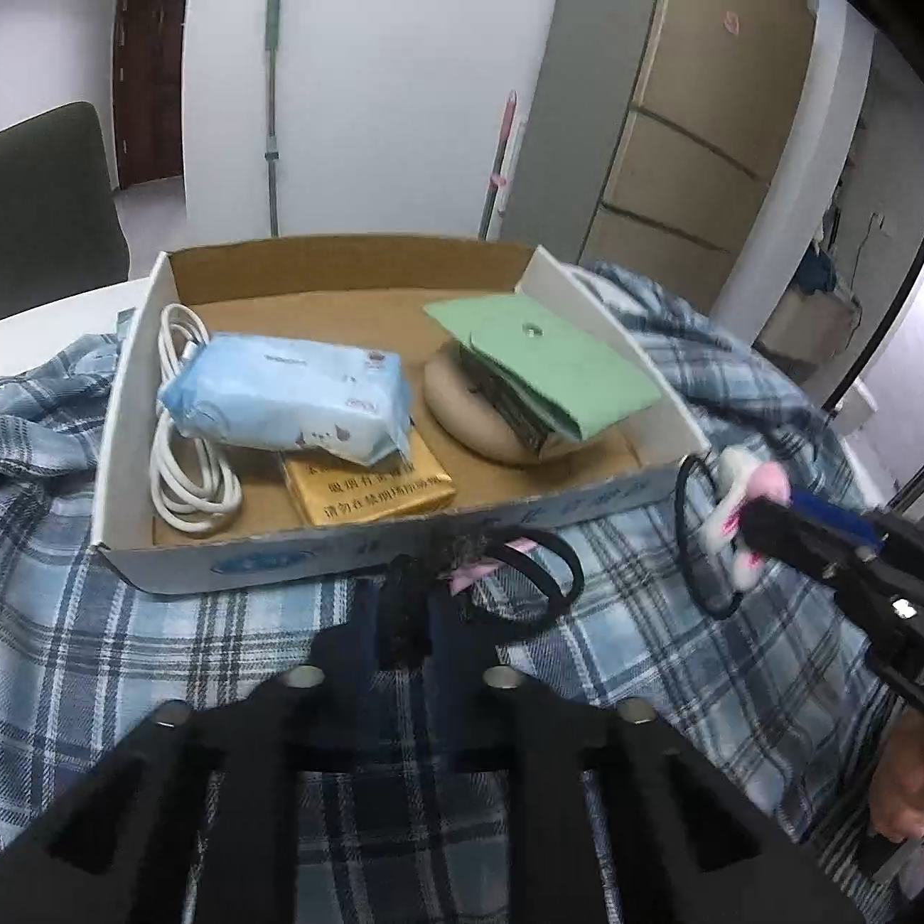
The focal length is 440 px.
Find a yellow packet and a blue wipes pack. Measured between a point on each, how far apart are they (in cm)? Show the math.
Yellow packet: pixel (336, 492), depth: about 14.5 cm
Blue wipes pack: pixel (261, 392), depth: about 13.2 cm
Offset across the image: about 3.9 cm
Depth offset = 14.5 - 13.2 = 1.3 cm
Distance = sqrt(offset across the image^2 + depth offset^2) = sqrt(3.9^2 + 1.3^2) = 4.1 cm
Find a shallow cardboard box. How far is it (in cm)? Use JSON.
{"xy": [360, 290], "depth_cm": 25.5}
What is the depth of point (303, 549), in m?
0.123
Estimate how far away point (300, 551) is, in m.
0.123
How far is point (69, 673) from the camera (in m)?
0.109
